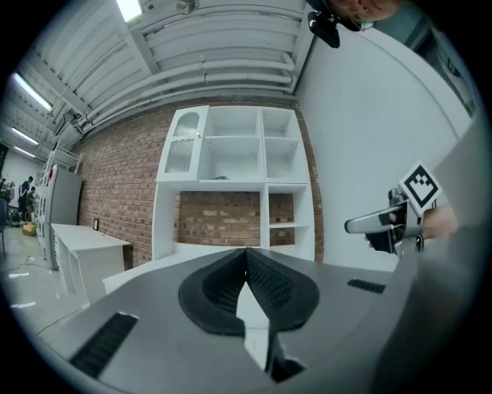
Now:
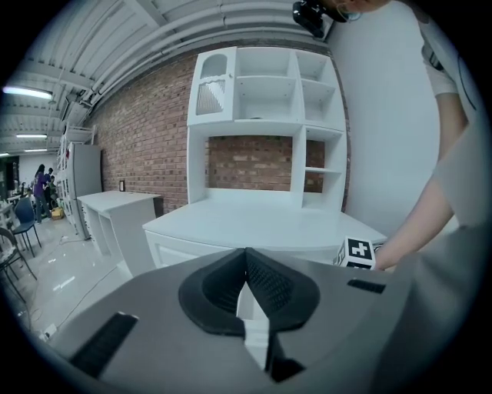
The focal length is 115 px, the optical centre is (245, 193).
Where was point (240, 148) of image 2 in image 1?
[209, 203]
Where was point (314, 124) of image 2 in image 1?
[277, 181]
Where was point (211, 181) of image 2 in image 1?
[180, 235]
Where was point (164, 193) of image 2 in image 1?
[134, 241]
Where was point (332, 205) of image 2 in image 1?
[304, 258]
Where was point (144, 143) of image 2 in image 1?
[121, 187]
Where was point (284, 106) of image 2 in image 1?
[252, 162]
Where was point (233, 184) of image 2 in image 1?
[202, 239]
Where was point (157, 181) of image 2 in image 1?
[128, 228]
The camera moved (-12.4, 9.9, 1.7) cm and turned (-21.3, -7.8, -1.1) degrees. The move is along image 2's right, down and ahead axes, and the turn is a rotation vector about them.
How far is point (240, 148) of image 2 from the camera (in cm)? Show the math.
Match in image 1: (209, 203)
Lens distortion: small
Corrected for the turn = (209, 203) rotated by (21.3, 7.8, 1.1) degrees = (225, 159)
Disparity in x = 225 − 240 = -15 px
Pixels from centre = 225 − 245 = -20 px
Depth = (focal length × move right − pixels from centre × move ahead) / disparity = (115 × (-12.4) − (-20) × 1.7) / (-15) = (-1426 − (-34)) / (-15) = -1392 / (-15) = 92.8 cm
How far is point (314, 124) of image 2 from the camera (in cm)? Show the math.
Match in image 1: (277, 181)
Lens distortion: too large to triangulate
Estimated depth ≈ 56.7 cm
